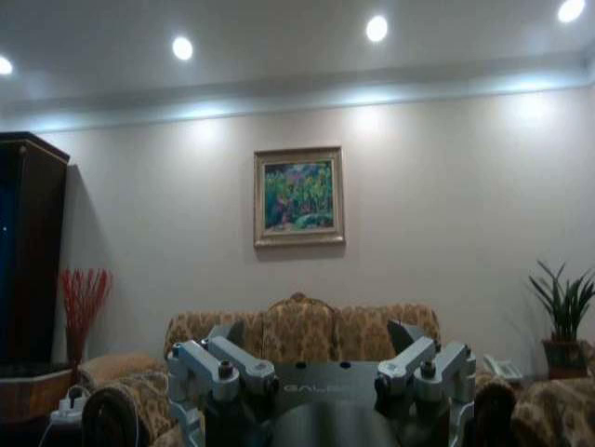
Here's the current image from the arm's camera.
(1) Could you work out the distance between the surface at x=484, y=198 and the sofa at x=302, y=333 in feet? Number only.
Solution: 6.0
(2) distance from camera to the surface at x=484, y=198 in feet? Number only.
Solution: 8.7
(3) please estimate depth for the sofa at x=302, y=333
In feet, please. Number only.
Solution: 7.5
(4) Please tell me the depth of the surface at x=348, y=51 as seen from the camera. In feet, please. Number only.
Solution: 8.6
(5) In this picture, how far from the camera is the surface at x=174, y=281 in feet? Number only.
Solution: 8.9
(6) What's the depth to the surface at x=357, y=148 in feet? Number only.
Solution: 9.1
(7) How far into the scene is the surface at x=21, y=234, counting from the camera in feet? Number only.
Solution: 8.1
